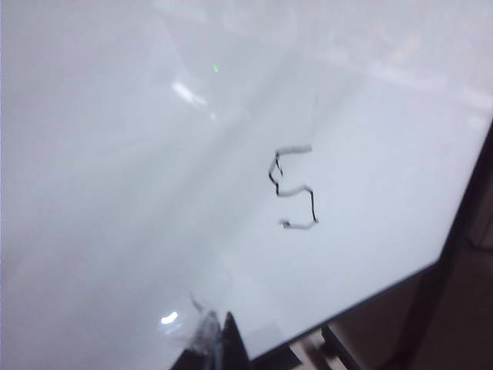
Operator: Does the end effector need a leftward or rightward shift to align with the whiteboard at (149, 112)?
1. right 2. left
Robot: 2.
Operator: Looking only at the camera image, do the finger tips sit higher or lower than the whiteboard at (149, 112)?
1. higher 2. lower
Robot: 2.
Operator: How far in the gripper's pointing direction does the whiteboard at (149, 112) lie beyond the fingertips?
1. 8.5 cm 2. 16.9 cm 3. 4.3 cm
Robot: 2.
